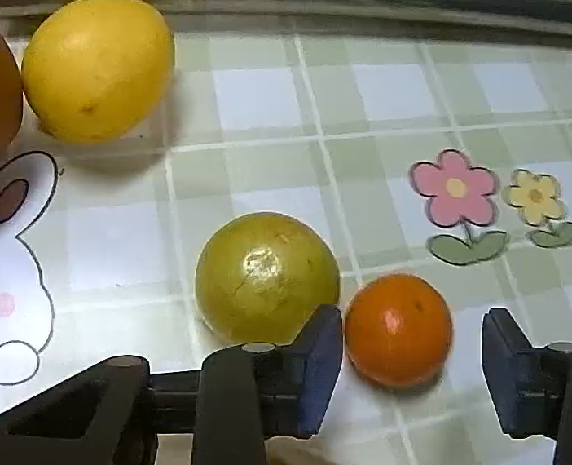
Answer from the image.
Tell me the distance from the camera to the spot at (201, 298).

19.5 centimeters

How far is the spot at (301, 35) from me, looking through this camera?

27.0 centimeters

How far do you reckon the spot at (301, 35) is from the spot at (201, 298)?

13.7 centimeters

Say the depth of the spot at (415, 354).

18.6 centimeters

